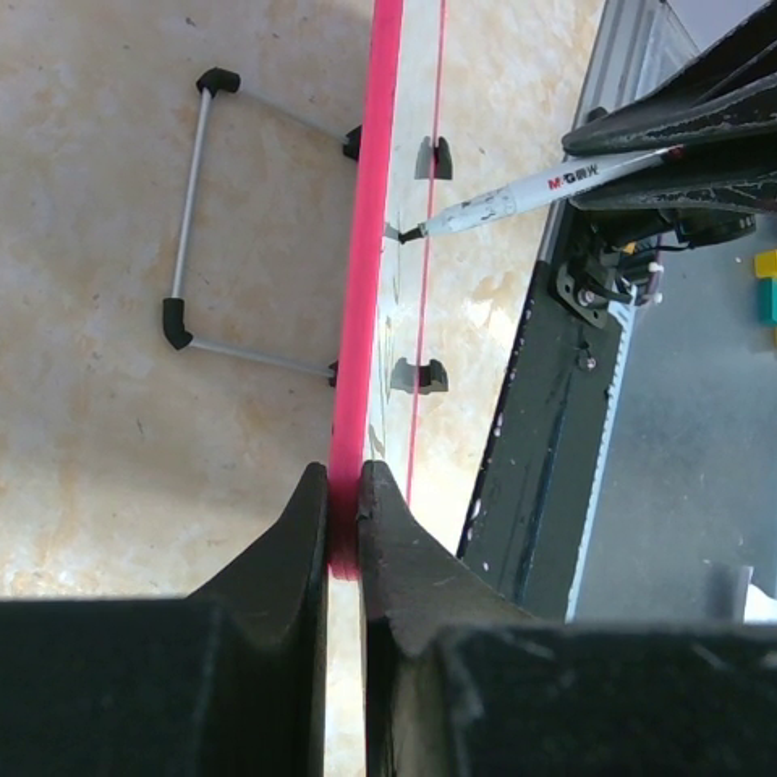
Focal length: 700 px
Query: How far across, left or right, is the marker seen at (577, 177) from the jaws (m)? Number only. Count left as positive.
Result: -0.067
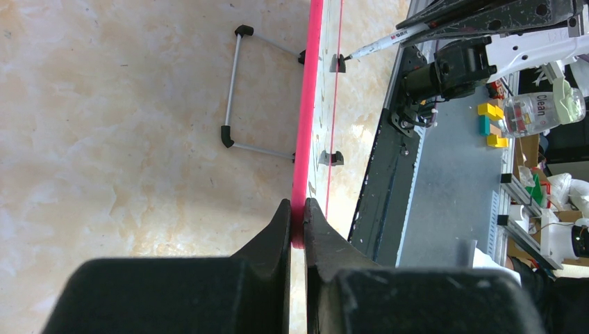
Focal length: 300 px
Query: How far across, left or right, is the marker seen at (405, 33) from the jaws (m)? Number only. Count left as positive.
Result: -0.096
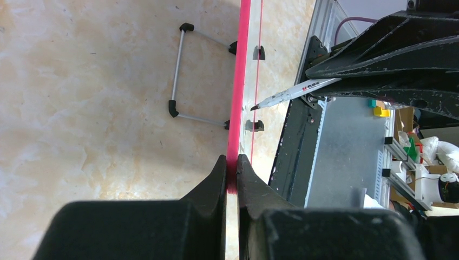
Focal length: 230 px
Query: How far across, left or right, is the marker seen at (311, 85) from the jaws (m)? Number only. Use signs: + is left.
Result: -0.065
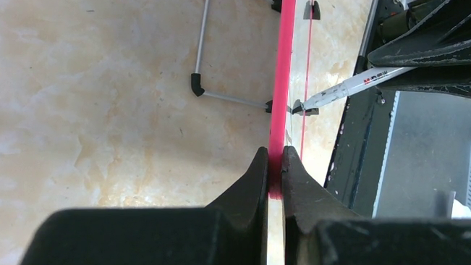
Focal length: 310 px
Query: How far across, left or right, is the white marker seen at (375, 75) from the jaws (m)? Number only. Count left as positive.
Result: -0.058
